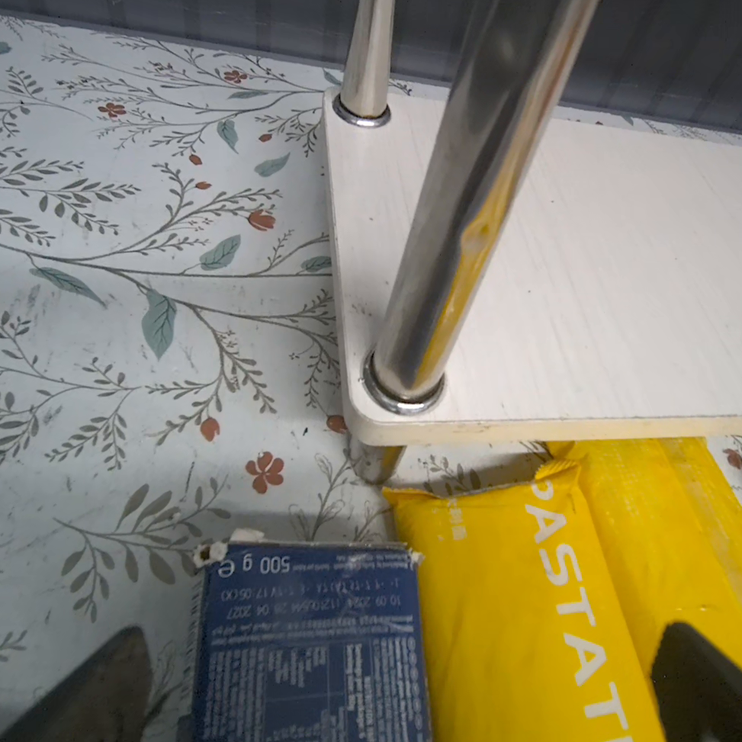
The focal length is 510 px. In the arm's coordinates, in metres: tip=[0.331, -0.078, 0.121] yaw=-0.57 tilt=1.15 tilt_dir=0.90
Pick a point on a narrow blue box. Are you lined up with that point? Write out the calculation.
Narrow blue box: at (307, 733)
Where the gripper would land, going straight down: (350, 704)
Error right in the picture ≈ -0.012 m
Error up in the picture ≈ -0.008 m
Picture right, in the arm's axes = (cos(yaw), sin(yaw)) = (cos(-0.57), sin(-0.57)) = (0.842, -0.540)
Picture up, in the arm's axes = (-sin(yaw), cos(yaw)) = (0.540, 0.842)
Move = error right * picture right + error up * picture up = -0.012 * (0.842, -0.540) + (-0.008) * (0.540, 0.842) = (-0.014, 0.000) m
Target = tip + move = (0.331, -0.078) + (-0.014, 0.000) = (0.317, -0.078) m
Distance to move = sqrt((-0.014)^2 + 0.000^2) = 0.014 m
Lined up (within 0.02 m)? 0.014 < 0.02, so yes
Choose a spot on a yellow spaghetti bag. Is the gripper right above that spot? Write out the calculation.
Yellow spaghetti bag: at (547, 730)
Where the gripper would land, going straight down: (350, 704)
Error right in the picture ≈ 0.064 m
Error up in the picture ≈ -0.005 m
Picture right, in the arm's axes = (cos(yaw), sin(yaw)) = (cos(-0.57), sin(-0.57)) = (0.842, -0.540)
Picture up, in the arm's axes = (-sin(yaw), cos(yaw)) = (0.540, 0.842)
Move = error right * picture right + error up * picture up = 0.064 * (0.842, -0.540) + (-0.005) * (0.540, 0.842) = (0.051, -0.039) m
Target = tip + move = (0.331, -0.078) + (0.051, -0.039) = (0.382, -0.117) m
Distance to move = sqrt(0.051^2 + (-0.039)^2) = 0.064 m
Lined up (within 0.02 m)? 0.064 >= 0.02, so no
